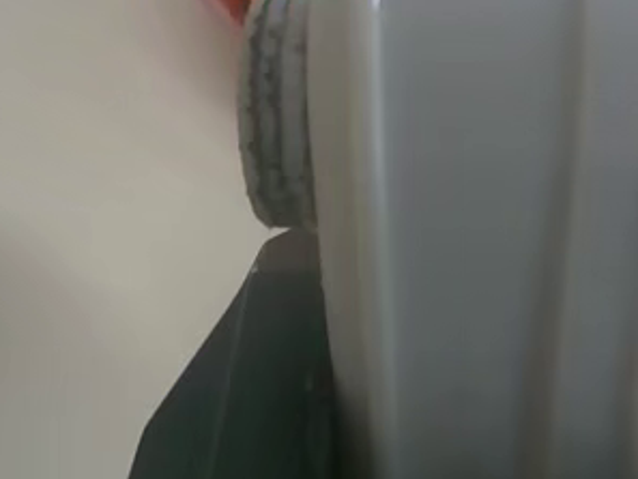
the spot at pixel (585, 1) further than 7 centimeters from cam
(Y/N)
Answer: N.
Estimate the real-world distance between the spot at pixel (514, 136) and the spot at pixel (570, 168).
Answer: Approximately 0.4 centimeters.
Let me know the depth of the spot at pixel (570, 168).
Answer: Approximately 5.4 centimeters.
Need depth of the spot at pixel (503, 402) from the camera.
Answer: Approximately 5.7 centimeters.
distance from camera to the spot at pixel (314, 280)?
Answer: Approximately 7.2 centimeters.
Distance of the spot at pixel (514, 136) from camera < 4 centimeters? (Y/N)
Answer: N.
